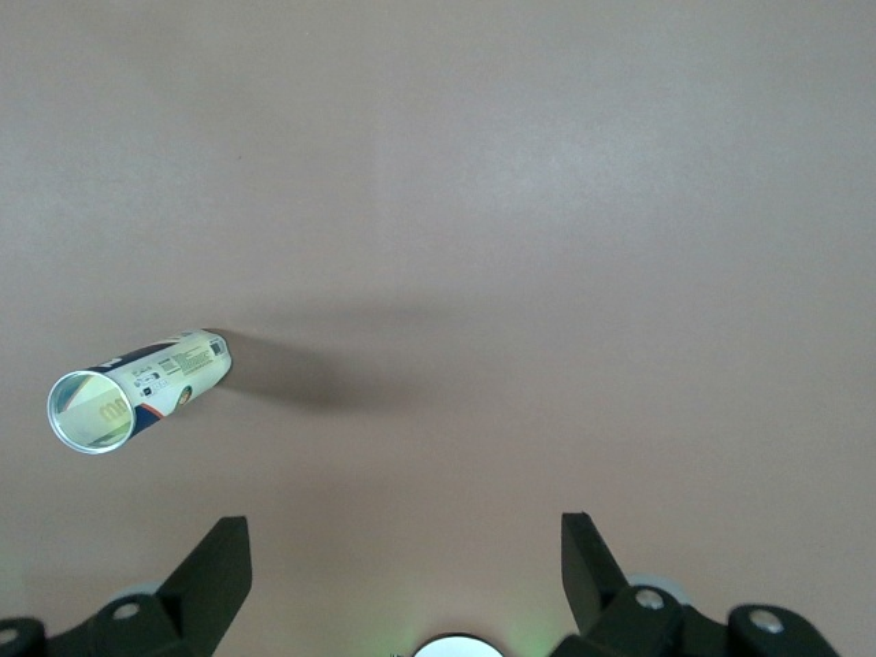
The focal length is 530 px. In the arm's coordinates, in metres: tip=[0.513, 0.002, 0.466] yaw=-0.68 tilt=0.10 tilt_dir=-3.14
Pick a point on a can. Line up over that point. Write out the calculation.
Can: pixel (132, 390)
Spot straight below the gripper: (460, 309)
Gap right in the image ≈ -0.281 m
Gap up in the image ≈ -0.042 m
Image right, in the arm's axes = (cos(yaw), sin(yaw)) = (cos(-0.68), sin(-0.68)) = (0.778, -0.629)
Image up, in the arm's axes = (-sin(yaw), cos(yaw)) = (0.629, 0.778)
Move = gap right × image right + gap up × image up = -0.281 × (0.778, -0.629) + (-0.042) × (0.629, 0.778) = (-0.245, 0.144) m
Goal = tip + move = (0.513, 0.002) + (-0.245, 0.144) = (0.268, 0.146) m
Distance to move = √((-0.245)² + 0.144²) = 0.284 m
Lined up before moving (within 0.02 m)? 0.284 ≥ 0.02, so no
